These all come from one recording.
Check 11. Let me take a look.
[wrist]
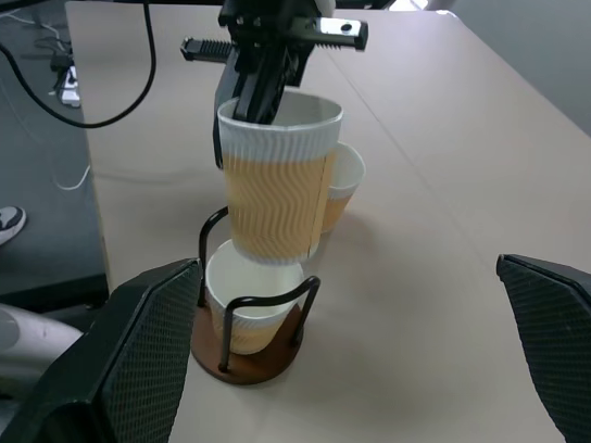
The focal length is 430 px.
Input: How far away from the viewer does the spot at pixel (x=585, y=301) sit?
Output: approx. 7.4 cm
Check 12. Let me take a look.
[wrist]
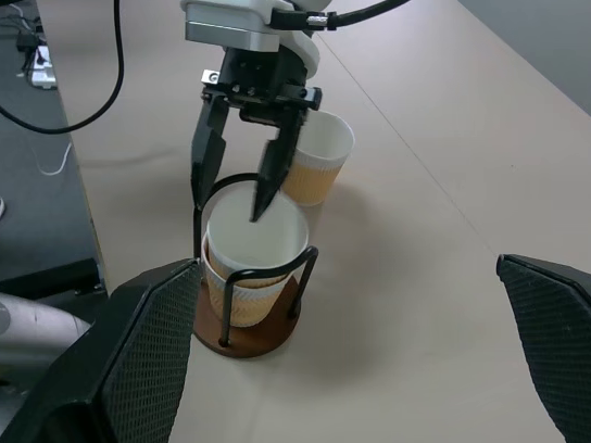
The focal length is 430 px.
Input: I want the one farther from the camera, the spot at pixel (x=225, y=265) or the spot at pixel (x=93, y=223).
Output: the spot at pixel (x=93, y=223)
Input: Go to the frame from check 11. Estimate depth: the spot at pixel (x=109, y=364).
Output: approx. 6.2 cm
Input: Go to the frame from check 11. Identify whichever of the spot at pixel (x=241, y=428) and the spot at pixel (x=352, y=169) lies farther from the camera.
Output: the spot at pixel (x=352, y=169)
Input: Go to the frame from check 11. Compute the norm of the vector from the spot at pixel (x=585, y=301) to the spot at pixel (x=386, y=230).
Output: approx. 41.4 cm
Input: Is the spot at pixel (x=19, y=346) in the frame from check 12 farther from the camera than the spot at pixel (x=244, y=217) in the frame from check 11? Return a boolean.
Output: true
